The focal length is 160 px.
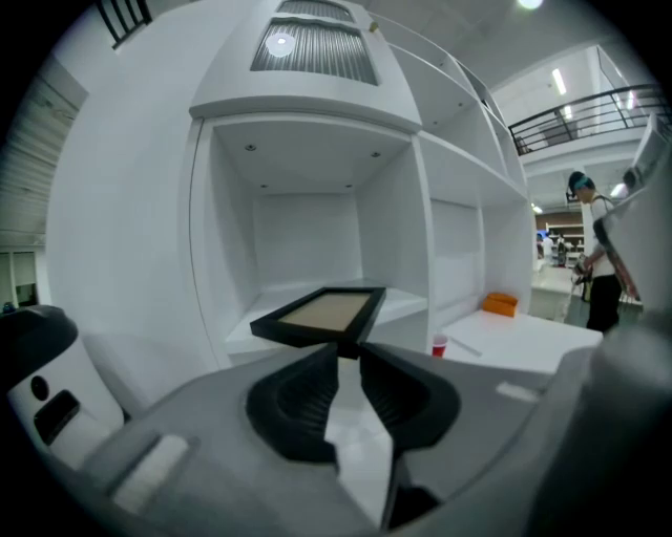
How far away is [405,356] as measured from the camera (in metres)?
0.08

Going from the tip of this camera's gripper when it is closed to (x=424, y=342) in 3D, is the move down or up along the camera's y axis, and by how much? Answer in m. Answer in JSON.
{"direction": "down", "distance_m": 0.065}

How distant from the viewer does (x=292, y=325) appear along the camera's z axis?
0.467 feet

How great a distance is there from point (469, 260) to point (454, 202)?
27.2 cm

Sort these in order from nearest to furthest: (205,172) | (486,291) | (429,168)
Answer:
1. (205,172)
2. (429,168)
3. (486,291)

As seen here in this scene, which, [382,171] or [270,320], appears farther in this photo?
[382,171]

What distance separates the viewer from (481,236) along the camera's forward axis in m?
0.63

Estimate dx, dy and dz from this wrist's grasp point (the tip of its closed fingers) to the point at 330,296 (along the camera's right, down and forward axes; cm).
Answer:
(-2.4, -1.0, 12.4)

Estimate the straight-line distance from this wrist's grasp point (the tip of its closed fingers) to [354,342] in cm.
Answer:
0.8

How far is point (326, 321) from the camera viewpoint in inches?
5.80

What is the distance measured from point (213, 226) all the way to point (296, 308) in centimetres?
13.4

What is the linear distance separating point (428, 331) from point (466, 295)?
604mm

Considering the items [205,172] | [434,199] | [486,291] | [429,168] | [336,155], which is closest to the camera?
[205,172]

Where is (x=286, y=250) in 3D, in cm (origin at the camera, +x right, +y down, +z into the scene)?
(-13.1, -4.1, 36.6)

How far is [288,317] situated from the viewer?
0.524 ft

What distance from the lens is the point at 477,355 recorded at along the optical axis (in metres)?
0.35

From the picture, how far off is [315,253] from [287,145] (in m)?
0.25

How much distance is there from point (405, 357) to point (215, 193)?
0.23 m

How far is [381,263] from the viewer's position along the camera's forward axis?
1.058 ft

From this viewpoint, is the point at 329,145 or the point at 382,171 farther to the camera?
the point at 382,171

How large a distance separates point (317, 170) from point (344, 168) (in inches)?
1.95

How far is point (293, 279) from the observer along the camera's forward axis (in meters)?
0.38

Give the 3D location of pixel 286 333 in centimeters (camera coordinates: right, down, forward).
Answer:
(-5.0, 6.0, 13.4)

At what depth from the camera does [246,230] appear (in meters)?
0.27

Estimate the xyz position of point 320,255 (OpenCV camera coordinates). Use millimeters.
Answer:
(-51, -30, 393)

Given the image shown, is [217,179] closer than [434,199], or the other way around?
[217,179]

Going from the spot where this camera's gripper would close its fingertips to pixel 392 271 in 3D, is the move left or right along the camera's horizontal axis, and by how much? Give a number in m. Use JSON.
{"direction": "right", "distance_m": 0.088}
